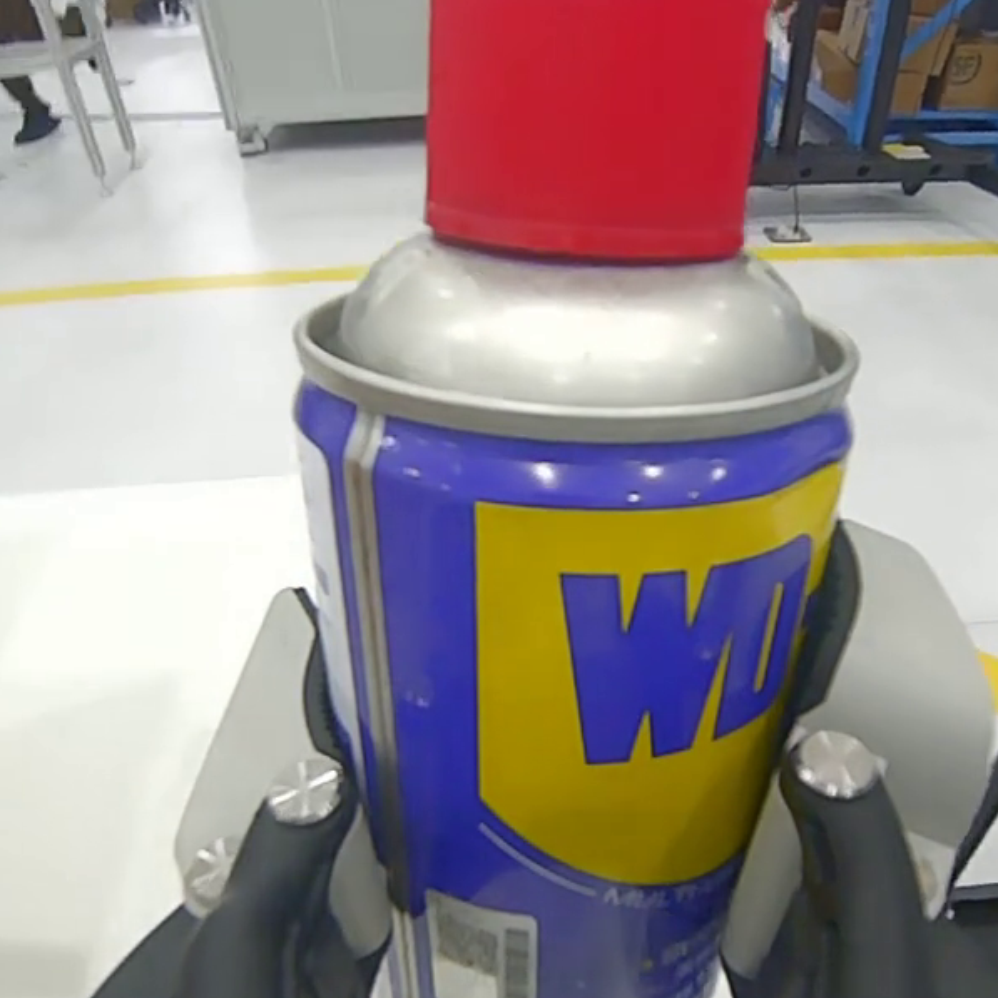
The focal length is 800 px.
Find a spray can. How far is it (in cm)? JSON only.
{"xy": [577, 428], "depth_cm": 6.9}
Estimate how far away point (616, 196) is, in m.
0.071
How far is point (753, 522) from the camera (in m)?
0.075
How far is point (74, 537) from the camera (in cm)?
40.4
